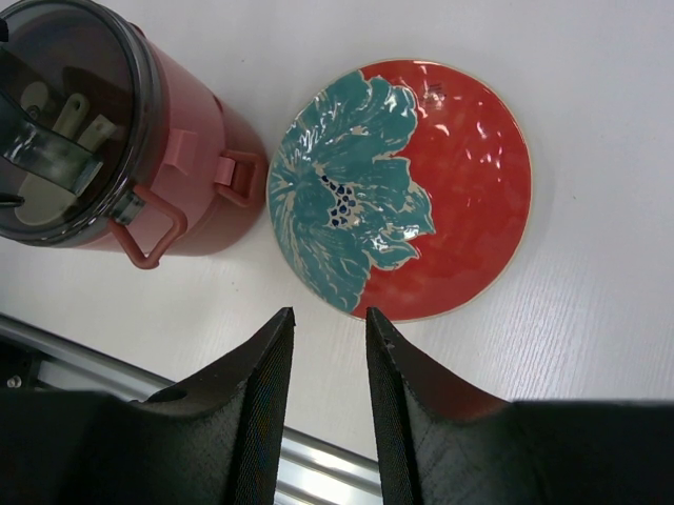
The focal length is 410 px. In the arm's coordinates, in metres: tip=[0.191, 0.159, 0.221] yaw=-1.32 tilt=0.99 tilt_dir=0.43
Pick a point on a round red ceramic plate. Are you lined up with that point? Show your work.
Round red ceramic plate: at (398, 189)
Spot straight below the gripper: (392, 301)
Offset right in the image ≈ 0.006 m
Offset up in the image ≈ 0.093 m
Image right, in the arm's axes = (cos(yaw), sin(yaw)) = (cos(-1.32), sin(-1.32)) = (0.248, -0.969)
Image up, in the arm's axes = (-sin(yaw), cos(yaw)) = (0.969, 0.248)
Move = offset right × image right + offset up × image up = 0.006 × (0.248, -0.969) + 0.093 × (0.969, 0.248) = (0.092, 0.017) m
New position = tip + move = (0.191, 0.159) + (0.092, 0.017) = (0.283, 0.176) m
Distance to move = √(0.092² + 0.017²) = 0.094 m
Lined up (within 0.02 m)? 0.094 ≥ 0.02, so no
